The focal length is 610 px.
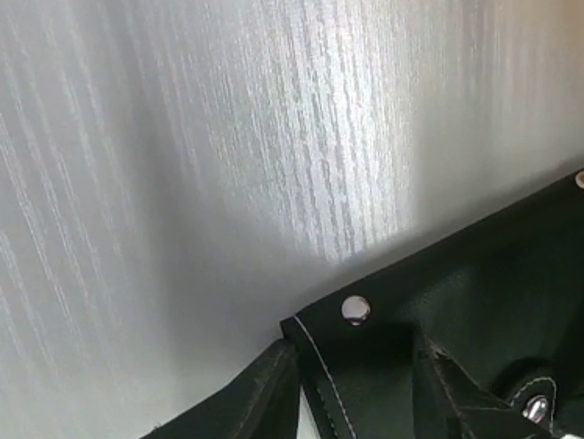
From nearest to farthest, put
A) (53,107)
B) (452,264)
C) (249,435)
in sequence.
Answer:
(249,435) < (53,107) < (452,264)

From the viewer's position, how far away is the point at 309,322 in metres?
0.140

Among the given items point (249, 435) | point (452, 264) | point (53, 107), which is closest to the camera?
point (249, 435)

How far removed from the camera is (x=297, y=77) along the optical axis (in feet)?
0.426

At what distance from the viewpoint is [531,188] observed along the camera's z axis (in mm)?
160

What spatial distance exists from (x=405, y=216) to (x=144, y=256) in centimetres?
6.2

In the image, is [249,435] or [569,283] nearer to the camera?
[249,435]

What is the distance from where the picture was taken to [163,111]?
0.403 feet

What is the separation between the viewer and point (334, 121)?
0.135 meters

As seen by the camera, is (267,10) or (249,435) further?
(267,10)

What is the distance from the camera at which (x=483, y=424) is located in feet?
0.279

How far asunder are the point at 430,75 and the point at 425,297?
5.1 cm

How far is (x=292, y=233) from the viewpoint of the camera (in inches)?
5.50

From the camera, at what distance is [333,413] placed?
145 mm

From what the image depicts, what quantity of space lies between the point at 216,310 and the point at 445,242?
5.8 cm

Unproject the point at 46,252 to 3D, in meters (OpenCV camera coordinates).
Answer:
(-0.048, 0.007, 0.123)

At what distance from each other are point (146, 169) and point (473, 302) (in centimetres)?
8.2

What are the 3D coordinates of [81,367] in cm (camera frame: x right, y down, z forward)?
(-4.5, 3.2, 13.2)

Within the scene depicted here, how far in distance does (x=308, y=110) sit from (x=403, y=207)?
0.034m

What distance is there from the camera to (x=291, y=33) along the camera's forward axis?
12.7 cm

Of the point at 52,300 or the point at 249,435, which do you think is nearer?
the point at 249,435

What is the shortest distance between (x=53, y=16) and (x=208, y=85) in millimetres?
29

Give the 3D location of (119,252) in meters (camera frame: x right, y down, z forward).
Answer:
(-0.035, 0.007, 0.128)
